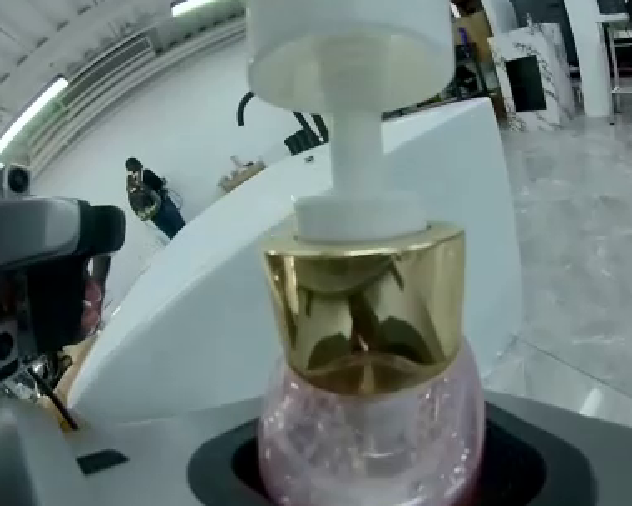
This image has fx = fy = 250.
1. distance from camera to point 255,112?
~3758 mm
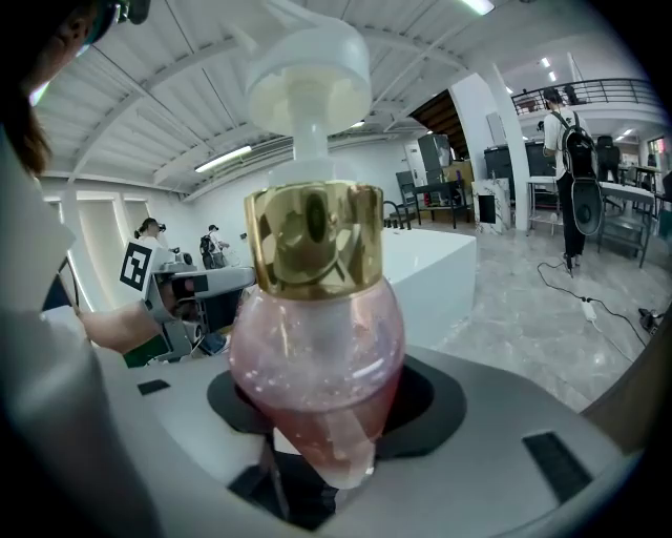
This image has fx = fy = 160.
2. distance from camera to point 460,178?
~2306 mm
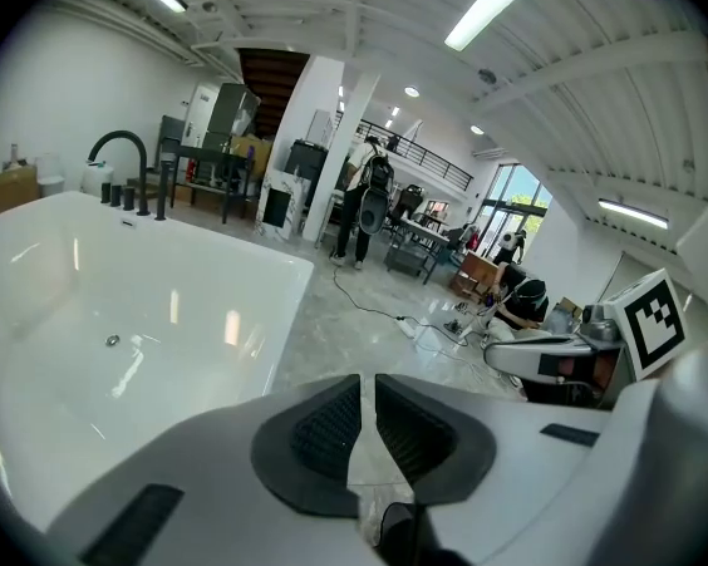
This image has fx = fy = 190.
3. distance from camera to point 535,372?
~110 mm
